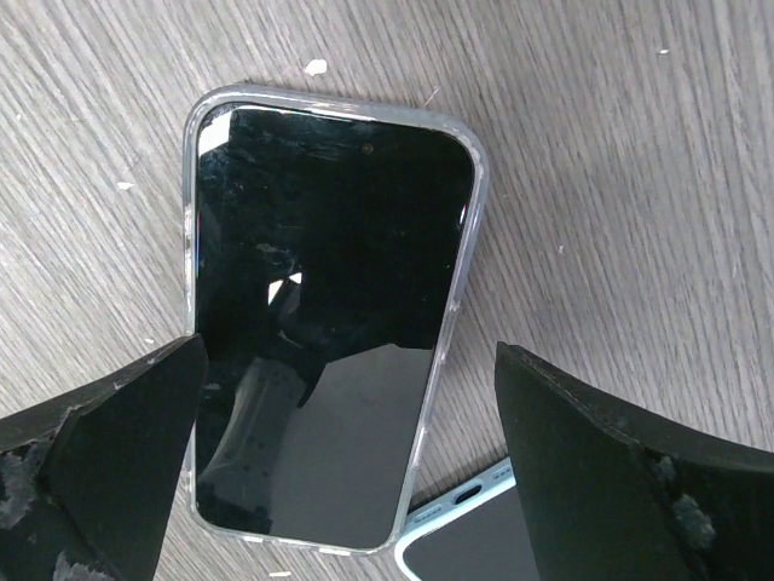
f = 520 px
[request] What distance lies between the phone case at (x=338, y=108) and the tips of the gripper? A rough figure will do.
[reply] About 7 cm
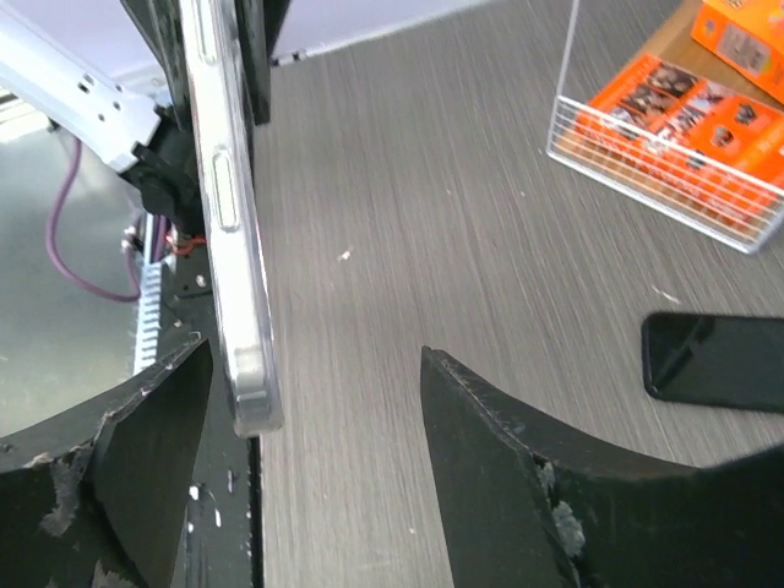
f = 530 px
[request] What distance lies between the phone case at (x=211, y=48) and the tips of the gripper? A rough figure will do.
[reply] About 8 cm
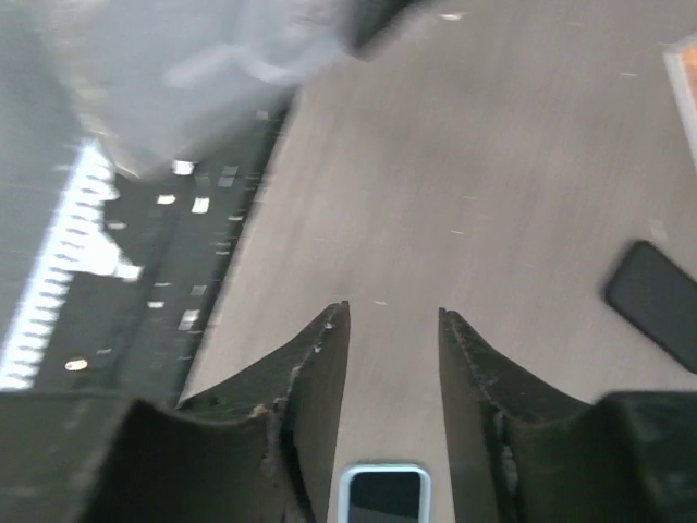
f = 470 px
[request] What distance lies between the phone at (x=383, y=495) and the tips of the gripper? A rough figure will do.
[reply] About 33 cm
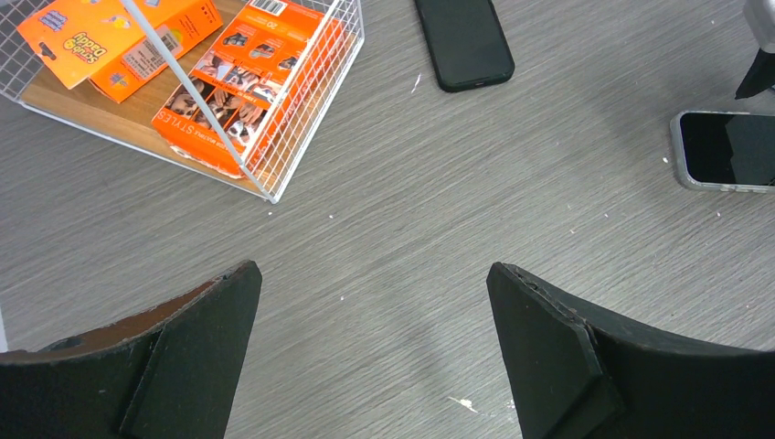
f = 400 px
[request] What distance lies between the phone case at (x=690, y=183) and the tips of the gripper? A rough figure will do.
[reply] About 33 cm
